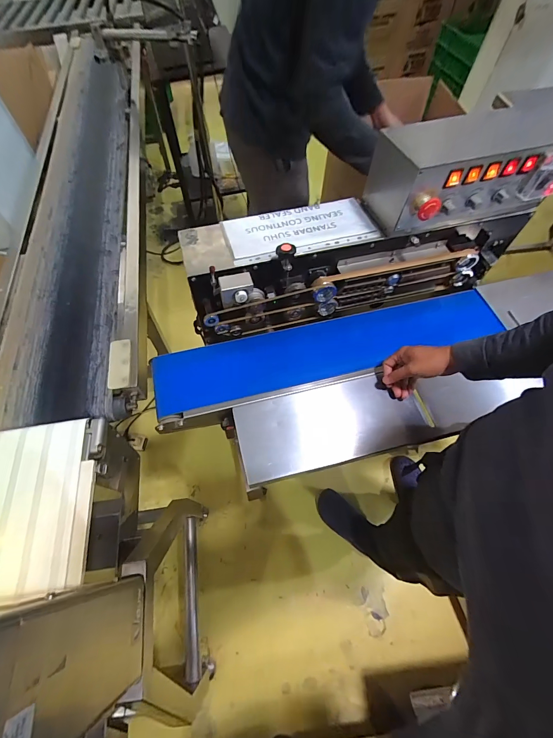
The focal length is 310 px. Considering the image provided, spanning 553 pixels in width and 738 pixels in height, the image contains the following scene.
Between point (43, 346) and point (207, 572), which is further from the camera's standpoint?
point (207, 572)

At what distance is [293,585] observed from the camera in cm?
114.3

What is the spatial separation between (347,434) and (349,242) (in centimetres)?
37.5

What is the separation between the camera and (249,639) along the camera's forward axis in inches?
41.63

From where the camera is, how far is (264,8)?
24.66 inches

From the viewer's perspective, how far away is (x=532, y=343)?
437mm

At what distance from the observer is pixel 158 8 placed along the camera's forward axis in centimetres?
108.2

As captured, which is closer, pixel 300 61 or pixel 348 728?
pixel 300 61

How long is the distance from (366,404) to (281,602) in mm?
921

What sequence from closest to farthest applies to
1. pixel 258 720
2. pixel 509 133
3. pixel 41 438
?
pixel 41 438, pixel 258 720, pixel 509 133

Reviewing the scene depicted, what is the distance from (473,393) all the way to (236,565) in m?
1.01

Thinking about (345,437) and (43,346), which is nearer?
(345,437)

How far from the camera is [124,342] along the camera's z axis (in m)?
0.79

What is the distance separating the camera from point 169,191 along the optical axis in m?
2.16

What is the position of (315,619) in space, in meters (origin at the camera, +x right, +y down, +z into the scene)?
(0.130, 0.868, 1.092)

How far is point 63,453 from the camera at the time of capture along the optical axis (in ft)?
2.09

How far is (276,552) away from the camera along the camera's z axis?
1.19 metres

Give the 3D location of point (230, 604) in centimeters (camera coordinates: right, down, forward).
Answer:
(-16.9, 84.1, 110.6)

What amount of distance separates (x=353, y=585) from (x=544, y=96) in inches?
70.33

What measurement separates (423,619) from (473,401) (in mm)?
894

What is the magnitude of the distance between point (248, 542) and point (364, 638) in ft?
1.60

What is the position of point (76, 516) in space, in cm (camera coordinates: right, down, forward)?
(-40.4, 29.7, 60.3)

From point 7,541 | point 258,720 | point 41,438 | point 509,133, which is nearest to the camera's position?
point 7,541
